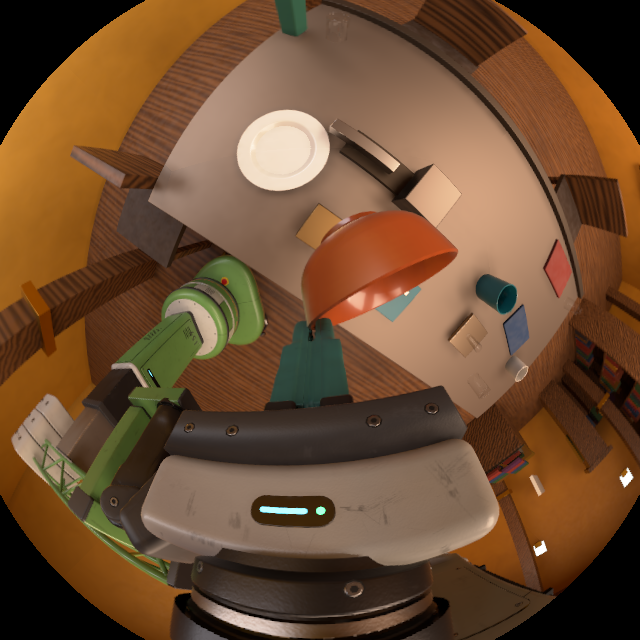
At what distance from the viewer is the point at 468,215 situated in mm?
484

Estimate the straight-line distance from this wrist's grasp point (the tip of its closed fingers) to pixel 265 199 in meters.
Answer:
0.475

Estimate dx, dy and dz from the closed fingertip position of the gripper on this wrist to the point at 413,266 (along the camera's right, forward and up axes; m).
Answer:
(0.079, 0.012, 0.056)

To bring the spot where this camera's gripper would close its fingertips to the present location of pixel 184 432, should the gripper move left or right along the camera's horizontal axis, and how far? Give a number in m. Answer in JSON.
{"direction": "left", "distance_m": 0.043}

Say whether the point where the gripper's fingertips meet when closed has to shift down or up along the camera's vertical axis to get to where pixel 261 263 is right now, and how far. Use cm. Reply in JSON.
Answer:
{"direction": "up", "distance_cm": 16.2}

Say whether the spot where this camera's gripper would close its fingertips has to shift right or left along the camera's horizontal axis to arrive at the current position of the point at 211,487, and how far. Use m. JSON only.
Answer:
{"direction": "left", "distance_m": 0.025}

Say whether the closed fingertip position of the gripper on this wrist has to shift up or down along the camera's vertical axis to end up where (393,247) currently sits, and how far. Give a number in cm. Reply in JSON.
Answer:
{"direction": "up", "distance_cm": 4.3}

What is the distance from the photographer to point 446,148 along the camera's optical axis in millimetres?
402

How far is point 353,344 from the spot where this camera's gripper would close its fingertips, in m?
1.440

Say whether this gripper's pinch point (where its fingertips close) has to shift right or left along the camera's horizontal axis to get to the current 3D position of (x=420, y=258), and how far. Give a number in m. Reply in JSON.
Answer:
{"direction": "right", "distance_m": 0.046}

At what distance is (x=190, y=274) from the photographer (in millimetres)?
1319

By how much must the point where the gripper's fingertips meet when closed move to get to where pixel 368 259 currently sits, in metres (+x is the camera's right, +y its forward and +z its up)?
(0.024, -0.063, 0.038)

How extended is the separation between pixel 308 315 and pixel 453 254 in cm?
9.6

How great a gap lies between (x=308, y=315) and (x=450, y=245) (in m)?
0.085

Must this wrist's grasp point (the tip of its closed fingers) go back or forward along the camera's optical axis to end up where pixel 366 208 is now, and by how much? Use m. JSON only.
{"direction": "forward", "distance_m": 0.341}

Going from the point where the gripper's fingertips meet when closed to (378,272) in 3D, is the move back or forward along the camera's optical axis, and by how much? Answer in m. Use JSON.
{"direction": "back", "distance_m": 0.066}

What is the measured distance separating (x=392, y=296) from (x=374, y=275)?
0.106m

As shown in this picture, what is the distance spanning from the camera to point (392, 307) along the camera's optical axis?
599mm

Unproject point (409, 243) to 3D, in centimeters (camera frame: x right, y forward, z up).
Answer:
(4.0, 8.8, 3.4)

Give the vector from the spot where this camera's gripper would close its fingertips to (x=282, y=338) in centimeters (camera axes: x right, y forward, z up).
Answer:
(-26.3, 138.6, -11.9)
